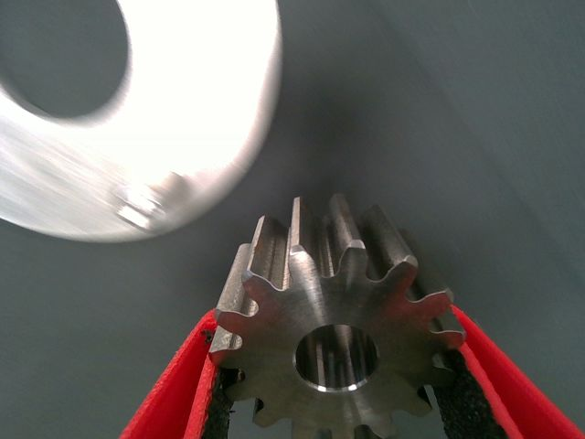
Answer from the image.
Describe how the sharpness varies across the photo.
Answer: The toothed part near the bottom is fairly sharp, while the round pale piece at the upper left is blurry.
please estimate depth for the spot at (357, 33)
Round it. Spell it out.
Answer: Twelve centimetres
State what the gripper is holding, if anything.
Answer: It is holding a silver metal gear with a round hole through its center.
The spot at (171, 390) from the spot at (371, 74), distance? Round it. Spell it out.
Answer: Eleven centimetres
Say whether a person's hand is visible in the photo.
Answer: No, none is visible.
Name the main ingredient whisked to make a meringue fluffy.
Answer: Egg whites
